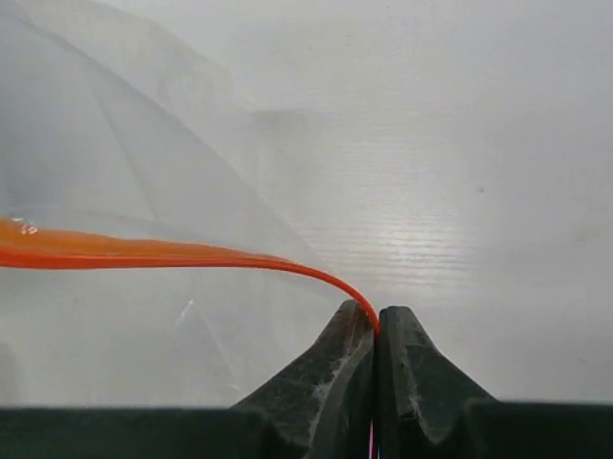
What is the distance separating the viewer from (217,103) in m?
0.420

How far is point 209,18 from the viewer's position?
0.430m

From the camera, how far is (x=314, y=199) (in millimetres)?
392

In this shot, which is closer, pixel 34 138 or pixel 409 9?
pixel 409 9

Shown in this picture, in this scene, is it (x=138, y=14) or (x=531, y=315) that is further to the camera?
(x=138, y=14)

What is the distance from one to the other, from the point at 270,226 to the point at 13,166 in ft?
0.663

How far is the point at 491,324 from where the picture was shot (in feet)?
1.148

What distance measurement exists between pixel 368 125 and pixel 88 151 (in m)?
0.206

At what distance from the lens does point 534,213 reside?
0.351m

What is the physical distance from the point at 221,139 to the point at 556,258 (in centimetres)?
24.6

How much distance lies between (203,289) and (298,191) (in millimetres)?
96

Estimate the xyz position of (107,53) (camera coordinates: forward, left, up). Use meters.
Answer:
(0.443, 0.146, 0.131)

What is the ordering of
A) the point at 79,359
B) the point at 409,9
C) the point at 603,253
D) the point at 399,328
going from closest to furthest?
the point at 399,328 < the point at 603,253 < the point at 409,9 < the point at 79,359

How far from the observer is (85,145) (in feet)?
1.431

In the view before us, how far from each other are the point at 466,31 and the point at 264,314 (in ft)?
0.784

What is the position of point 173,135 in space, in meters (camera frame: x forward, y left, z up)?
(0.422, 0.094, 0.068)

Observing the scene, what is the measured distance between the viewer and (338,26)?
1.321 feet

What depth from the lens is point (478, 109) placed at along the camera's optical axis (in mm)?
369

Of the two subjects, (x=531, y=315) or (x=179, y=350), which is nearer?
(x=531, y=315)

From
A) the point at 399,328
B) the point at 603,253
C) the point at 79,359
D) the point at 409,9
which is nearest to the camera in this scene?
the point at 399,328

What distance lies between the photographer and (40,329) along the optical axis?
429 mm

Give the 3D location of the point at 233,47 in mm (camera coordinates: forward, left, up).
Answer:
(422, 52, 133)

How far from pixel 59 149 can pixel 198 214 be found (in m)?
0.119
